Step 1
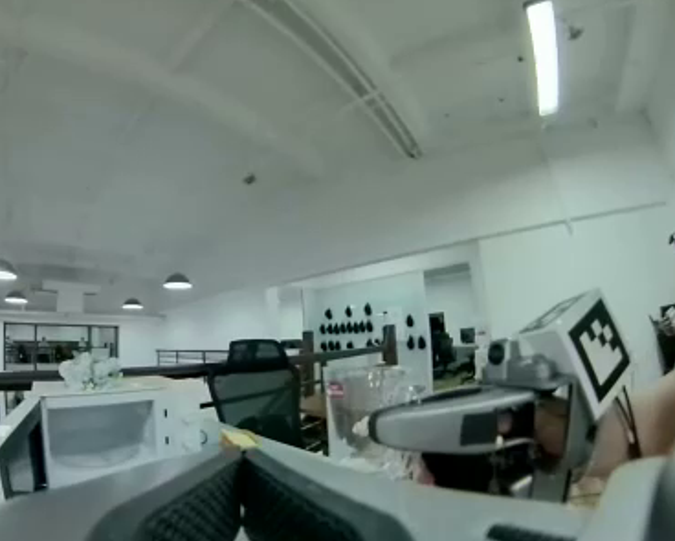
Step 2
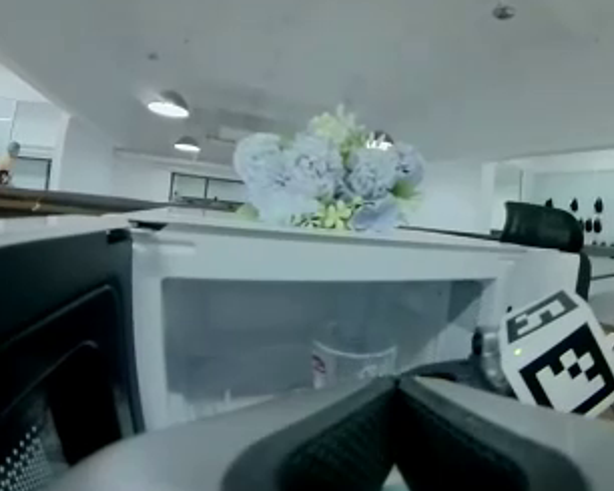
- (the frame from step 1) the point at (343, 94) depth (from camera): 9.8 ft.
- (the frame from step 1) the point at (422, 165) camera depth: 13.2 ft.
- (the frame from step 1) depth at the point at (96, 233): 13.0 ft.
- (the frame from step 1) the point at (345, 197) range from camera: 14.5 ft.
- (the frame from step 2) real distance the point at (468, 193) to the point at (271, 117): 14.2 ft.
